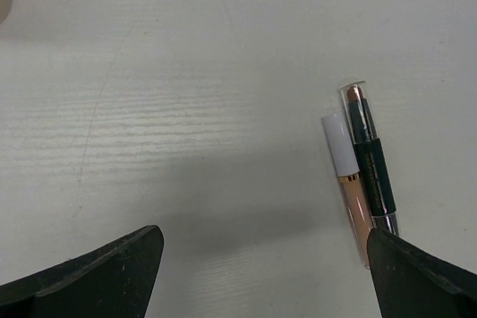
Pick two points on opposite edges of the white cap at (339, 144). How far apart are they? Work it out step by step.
Physical size ≈ 3.9 cm
Opposite edges: (332, 114), (348, 175)
Size in the image = √((348 − 332)² + (175 − 114)²) = 63 px
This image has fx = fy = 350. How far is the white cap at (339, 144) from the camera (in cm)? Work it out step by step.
Depth = focal length × physical size ÷ size in the image = 350 × 3.9 ÷ 63 = 21.7 cm
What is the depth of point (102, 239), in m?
0.194
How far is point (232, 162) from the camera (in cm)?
20.8
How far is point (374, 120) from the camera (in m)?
0.228
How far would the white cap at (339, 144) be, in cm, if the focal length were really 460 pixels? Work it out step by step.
Depth = focal length × physical size ÷ size in the image = 460 × 3.9 ÷ 63 = 28.5 cm
